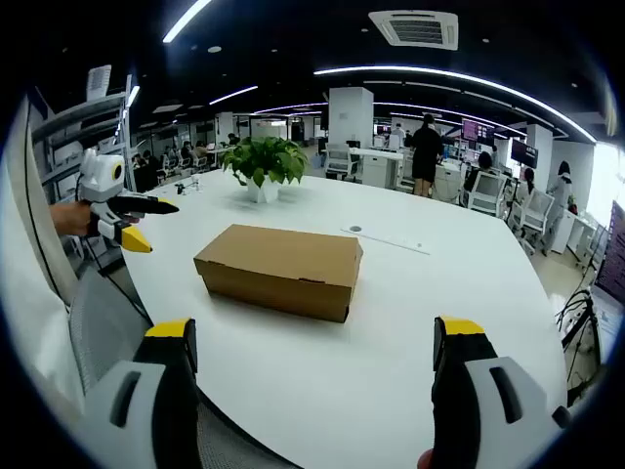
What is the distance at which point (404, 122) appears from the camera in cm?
522.3

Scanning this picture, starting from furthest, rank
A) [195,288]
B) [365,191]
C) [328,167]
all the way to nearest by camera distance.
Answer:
[328,167], [365,191], [195,288]

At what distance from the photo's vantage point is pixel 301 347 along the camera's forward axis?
0.287 metres

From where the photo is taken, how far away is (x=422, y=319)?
322mm

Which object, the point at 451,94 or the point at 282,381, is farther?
the point at 451,94

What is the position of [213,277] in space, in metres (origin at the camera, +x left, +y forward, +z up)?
(0.194, 0.359, -0.091)

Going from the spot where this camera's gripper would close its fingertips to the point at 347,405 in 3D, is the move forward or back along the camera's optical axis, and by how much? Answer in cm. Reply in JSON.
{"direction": "forward", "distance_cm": 6.8}

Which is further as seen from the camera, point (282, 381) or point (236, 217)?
point (236, 217)

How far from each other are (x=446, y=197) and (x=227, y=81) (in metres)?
5.420

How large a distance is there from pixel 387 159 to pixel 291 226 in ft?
9.244

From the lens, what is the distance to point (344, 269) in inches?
12.85

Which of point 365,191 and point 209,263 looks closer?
point 209,263

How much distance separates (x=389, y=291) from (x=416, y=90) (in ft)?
20.444

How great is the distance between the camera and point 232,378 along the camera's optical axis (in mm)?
225

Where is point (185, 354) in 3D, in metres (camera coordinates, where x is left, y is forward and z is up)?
(0.056, 0.065, -0.054)

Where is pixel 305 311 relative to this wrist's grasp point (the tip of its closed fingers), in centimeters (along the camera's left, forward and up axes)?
(2.5, 21.2, -8.5)

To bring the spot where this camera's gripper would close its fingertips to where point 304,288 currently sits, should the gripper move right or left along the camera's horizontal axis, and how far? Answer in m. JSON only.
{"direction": "left", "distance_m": 0.025}

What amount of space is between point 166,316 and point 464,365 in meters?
0.455

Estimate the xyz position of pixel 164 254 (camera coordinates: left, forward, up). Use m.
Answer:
(0.455, 0.507, -0.072)

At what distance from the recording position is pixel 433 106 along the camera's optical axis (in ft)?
15.148

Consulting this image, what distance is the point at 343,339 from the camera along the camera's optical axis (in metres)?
0.300

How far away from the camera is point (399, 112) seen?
5.273 m

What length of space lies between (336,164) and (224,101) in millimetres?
4807

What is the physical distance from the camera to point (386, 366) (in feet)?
0.806

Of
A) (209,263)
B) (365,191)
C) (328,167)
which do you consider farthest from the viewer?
(328,167)

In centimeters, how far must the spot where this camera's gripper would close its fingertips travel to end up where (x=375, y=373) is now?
20.4

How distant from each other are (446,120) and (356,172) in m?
4.391
